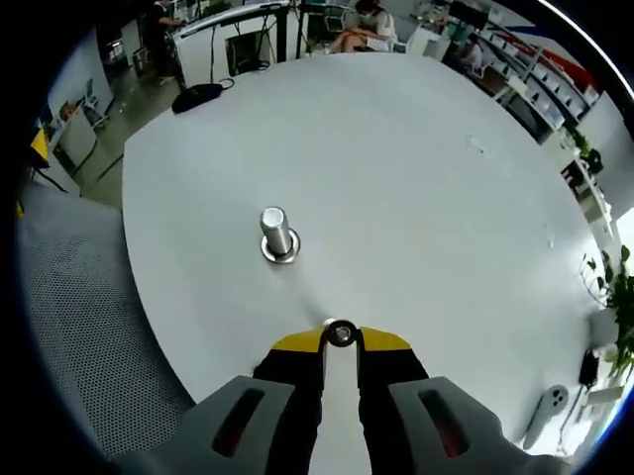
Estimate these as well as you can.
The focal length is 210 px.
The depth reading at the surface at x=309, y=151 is 10.0 in.
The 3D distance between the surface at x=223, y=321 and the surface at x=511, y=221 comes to 17.1 in.
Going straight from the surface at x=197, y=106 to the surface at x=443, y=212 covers 18.4 in.
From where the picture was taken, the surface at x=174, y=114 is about 10.9 in away.
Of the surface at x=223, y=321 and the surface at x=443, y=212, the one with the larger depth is the surface at x=443, y=212.
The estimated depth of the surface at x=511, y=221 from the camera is 10.3 in.
